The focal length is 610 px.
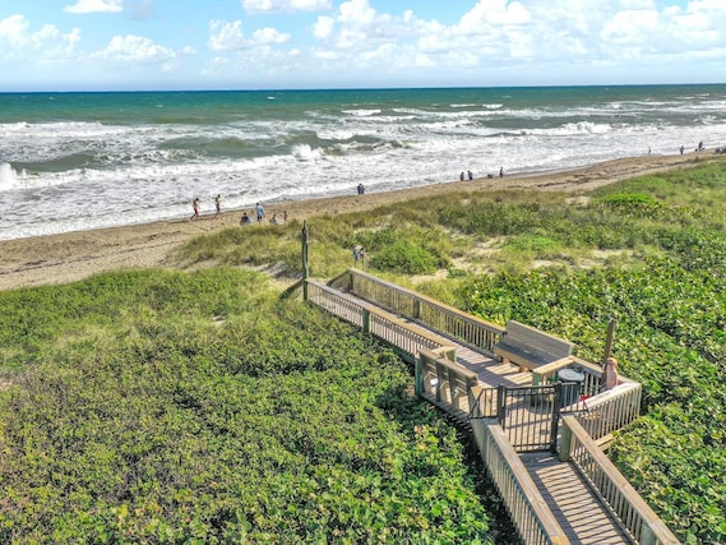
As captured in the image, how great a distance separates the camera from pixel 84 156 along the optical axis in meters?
47.8

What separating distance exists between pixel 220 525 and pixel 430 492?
259cm

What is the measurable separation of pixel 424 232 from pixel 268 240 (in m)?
5.66

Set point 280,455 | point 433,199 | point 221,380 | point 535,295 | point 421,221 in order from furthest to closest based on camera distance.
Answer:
point 433,199 → point 421,221 → point 535,295 → point 221,380 → point 280,455

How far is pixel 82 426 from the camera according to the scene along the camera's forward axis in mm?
9480

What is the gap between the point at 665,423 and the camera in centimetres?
891

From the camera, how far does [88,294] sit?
1654cm

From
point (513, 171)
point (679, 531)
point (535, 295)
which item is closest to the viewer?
point (679, 531)

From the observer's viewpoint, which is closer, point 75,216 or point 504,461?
point 504,461

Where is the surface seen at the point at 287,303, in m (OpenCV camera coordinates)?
(-1.85, 0.75, 15.02)

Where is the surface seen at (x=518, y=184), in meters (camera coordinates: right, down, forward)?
(10.08, -5.70, 39.28)

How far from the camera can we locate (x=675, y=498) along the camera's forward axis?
23.6 feet

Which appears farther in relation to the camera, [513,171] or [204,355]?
[513,171]

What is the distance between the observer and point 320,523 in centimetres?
708

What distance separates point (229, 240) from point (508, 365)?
14038 millimetres

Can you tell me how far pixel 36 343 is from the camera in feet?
43.4

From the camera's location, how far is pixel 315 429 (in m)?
9.11

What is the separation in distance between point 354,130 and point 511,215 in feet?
159

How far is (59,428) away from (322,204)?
80.4ft

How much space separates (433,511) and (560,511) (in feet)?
5.06

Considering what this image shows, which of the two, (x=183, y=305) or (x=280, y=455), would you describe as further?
(x=183, y=305)

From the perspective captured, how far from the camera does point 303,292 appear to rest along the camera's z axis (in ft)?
51.5

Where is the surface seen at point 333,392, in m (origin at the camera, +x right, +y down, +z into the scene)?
(-0.50, 2.03, 10.30)
